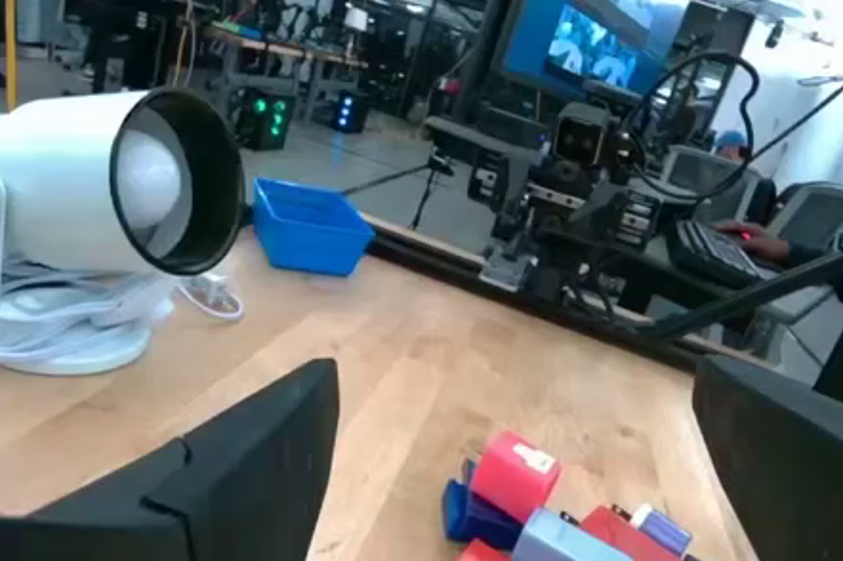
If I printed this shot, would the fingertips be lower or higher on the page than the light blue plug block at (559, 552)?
Higher.
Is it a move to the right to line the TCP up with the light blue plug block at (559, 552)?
Yep.
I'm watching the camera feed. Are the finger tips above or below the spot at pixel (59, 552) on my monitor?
Above.
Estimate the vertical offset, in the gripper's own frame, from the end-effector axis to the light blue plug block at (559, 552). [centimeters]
Down: 17.9 centimeters.
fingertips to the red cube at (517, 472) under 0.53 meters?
Yep.
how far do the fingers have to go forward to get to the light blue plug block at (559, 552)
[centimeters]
Approx. 14.2 centimeters.
